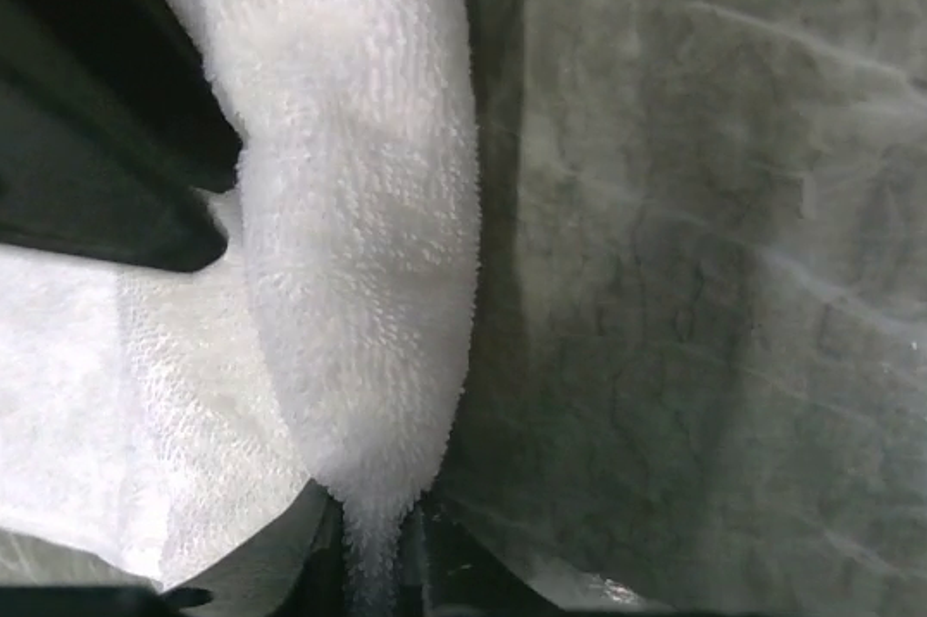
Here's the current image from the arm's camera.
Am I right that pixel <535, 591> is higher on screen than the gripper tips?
No
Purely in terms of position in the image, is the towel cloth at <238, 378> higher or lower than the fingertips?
Higher
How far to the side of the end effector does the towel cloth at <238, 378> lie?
3.2cm to the left
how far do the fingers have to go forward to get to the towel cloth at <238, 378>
About 1.5cm
